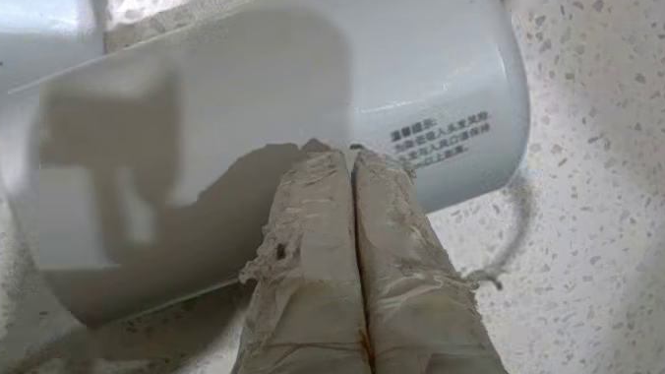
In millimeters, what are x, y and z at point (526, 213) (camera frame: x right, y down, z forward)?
(76, 10, 250)

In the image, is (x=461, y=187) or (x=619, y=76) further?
(x=619, y=76)

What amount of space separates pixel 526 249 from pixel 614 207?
0.04 m

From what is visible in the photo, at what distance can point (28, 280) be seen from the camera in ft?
0.68

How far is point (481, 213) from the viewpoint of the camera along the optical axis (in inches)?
9.60

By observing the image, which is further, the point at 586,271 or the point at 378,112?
the point at 586,271

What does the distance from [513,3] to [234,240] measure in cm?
12.8

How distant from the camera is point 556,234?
258mm

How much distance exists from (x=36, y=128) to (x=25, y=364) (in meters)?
0.11

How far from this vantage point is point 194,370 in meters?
0.24

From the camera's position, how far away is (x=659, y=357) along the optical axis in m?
0.30

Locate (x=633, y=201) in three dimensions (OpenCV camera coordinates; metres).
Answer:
(0.122, 0.006, 0.262)

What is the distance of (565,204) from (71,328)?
0.632 ft

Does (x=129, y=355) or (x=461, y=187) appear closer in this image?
(x=461, y=187)

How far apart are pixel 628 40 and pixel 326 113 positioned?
14.2 centimetres

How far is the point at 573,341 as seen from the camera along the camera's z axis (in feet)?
0.94

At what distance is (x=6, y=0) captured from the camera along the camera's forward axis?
6.98 inches

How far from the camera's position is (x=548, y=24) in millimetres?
221

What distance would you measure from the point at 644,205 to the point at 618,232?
0.01 m

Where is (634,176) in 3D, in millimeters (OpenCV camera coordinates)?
(120, -4, 257)

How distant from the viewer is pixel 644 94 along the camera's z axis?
24.3 cm
